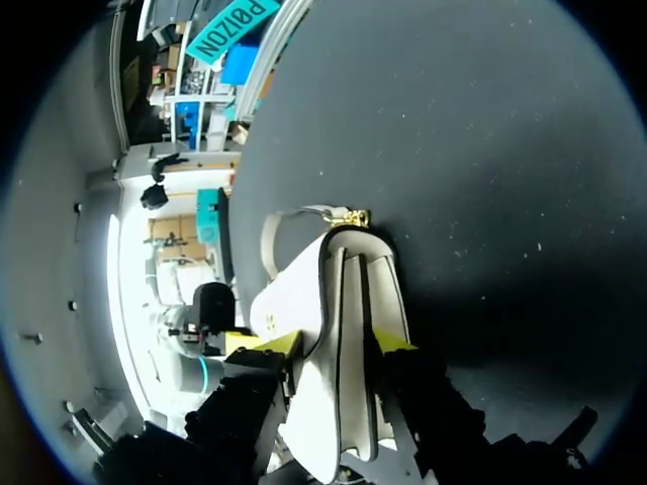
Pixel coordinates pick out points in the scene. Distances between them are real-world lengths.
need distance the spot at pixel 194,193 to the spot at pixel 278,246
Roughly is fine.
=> 3.21 m
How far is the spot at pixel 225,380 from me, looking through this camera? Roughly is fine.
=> 0.06 m
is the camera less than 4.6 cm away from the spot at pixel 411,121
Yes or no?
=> no
